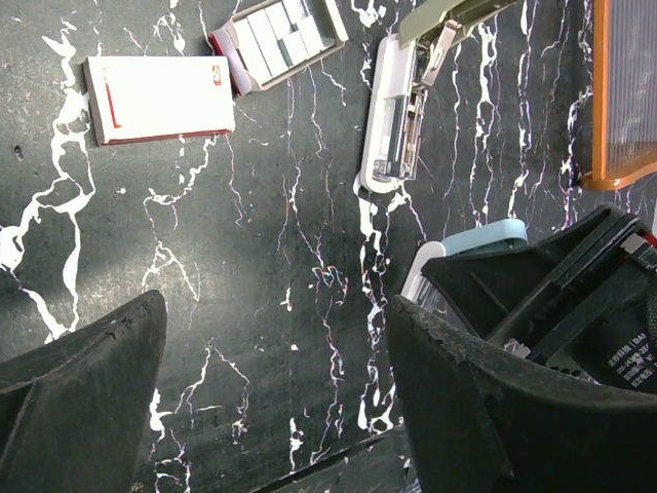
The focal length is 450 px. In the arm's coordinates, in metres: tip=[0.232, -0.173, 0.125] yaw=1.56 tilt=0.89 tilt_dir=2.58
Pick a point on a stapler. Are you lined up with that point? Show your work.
Stapler: pixel (438, 25)
Going straight down, the gripper lands at: (164, 255)
Offset right in the image: about 0.155 m
Offset up in the image: about 0.133 m
Image right, in the arm's axes = (cos(yaw), sin(yaw)) = (cos(1.56), sin(1.56)) = (0.011, 1.000)
Image up, in the arm's axes = (-sin(yaw), cos(yaw)) = (-1.000, 0.011)
Move = offset right * image right + offset up * image up = 0.155 * (0.011, 1.000) + 0.133 * (-1.000, 0.011) = (-0.131, 0.156) m
New position = tip + move = (0.232, -0.173) + (-0.131, 0.156) = (0.101, -0.017) m
Length of the move = sqrt((-0.131)^2 + 0.156^2) = 0.204 m
Lined up (within 0.02 m)? 0.204 >= 0.02, so no
